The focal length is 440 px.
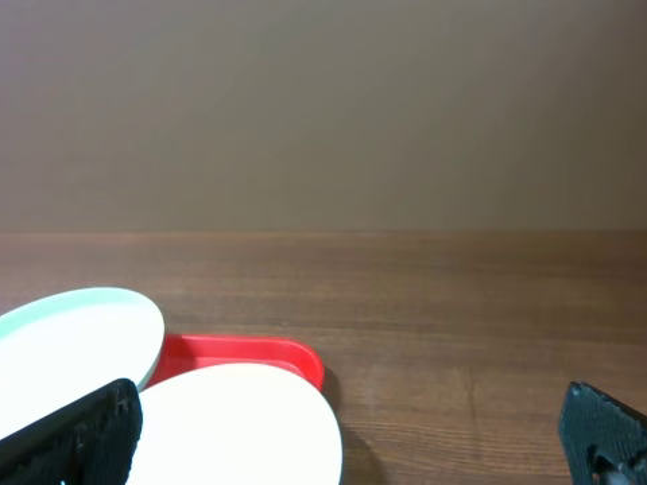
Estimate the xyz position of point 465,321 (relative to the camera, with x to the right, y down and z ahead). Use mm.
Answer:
(138, 76, 417)

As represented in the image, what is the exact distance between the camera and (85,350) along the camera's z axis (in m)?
0.406

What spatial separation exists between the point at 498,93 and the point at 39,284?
602 millimetres

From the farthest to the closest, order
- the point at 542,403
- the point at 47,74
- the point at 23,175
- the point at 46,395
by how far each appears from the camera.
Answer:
1. the point at 23,175
2. the point at 47,74
3. the point at 46,395
4. the point at 542,403

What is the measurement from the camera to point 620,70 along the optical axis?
1.590ft

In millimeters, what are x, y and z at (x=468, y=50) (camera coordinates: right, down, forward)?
(172, -227, 504)

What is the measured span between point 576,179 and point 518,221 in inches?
3.52

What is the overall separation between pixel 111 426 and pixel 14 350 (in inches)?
15.79

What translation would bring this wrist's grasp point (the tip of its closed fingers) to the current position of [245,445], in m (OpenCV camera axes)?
(-0.058, 0.102, 0.203)

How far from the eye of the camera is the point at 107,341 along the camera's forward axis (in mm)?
411

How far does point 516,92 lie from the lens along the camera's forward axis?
0.515m

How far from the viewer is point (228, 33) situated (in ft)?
1.781

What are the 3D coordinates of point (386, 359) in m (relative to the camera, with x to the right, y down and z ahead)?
(0.055, 0.101, 0.378)

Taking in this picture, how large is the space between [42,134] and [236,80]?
30.1 cm

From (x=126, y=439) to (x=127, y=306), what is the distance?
36.4 cm

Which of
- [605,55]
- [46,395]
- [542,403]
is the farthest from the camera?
[605,55]

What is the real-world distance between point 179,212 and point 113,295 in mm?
246

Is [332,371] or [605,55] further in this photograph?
[605,55]

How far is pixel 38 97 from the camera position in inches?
24.31

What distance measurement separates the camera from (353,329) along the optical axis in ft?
1.377

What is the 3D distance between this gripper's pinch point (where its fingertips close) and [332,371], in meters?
0.284

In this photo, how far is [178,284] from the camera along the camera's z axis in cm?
52.2

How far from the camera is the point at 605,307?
0.417m

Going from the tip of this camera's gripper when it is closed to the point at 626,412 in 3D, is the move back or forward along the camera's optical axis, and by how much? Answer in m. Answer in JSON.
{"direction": "back", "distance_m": 0.023}

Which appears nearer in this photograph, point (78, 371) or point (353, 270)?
point (78, 371)

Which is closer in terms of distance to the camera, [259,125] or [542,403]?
[542,403]

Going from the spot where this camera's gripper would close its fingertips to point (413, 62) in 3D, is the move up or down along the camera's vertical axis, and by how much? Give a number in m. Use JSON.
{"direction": "up", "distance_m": 0.252}
